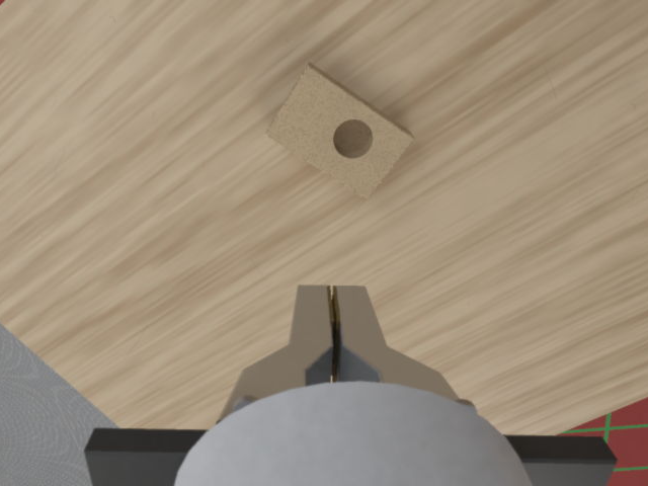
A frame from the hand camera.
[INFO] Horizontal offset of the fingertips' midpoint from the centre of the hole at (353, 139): 2.1 cm
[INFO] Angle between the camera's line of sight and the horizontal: 64°
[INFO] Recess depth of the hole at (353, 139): 1.4 cm
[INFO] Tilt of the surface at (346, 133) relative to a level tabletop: 0°
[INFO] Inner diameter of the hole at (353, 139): 1.9 cm
